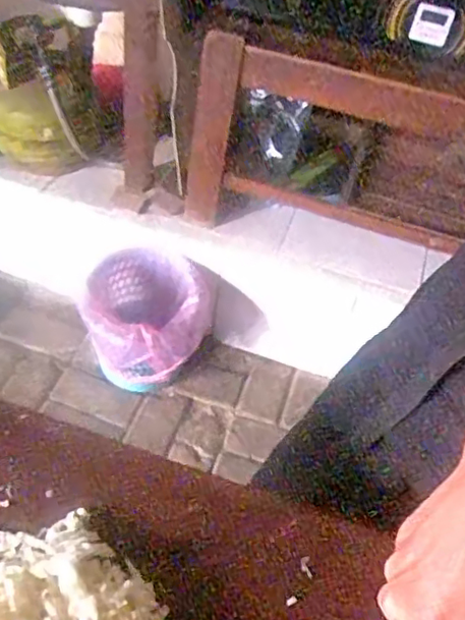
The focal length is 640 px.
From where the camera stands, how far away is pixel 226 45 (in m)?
1.157

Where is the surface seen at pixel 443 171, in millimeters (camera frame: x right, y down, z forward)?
(407, -266, 1288)

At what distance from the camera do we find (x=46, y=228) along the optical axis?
1509mm

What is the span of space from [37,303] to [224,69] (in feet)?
2.802

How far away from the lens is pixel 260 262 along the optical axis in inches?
57.59

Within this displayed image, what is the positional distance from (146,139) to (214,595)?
129.5 centimetres

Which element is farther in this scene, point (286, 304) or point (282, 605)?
point (286, 304)

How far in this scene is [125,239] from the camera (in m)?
1.457

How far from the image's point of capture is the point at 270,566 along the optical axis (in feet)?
1.221

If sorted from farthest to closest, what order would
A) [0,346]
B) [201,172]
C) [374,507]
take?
1. [0,346]
2. [201,172]
3. [374,507]

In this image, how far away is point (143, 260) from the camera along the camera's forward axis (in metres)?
1.425

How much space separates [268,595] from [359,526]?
0.231 ft

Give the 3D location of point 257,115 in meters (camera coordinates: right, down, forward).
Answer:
(0.049, -0.382, 1.296)

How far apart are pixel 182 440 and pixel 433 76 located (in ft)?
2.908

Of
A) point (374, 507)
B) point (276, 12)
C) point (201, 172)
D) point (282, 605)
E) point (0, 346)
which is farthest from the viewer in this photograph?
point (0, 346)

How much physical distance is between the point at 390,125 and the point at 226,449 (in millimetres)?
754

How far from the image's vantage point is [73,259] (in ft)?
5.278

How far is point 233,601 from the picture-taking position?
0.357m

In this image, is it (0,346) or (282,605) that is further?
(0,346)

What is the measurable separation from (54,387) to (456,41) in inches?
42.03

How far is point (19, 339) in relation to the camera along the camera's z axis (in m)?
1.516

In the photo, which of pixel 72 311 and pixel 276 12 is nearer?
pixel 276 12

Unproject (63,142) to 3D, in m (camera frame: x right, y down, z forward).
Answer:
(-0.371, -0.366, 1.408)
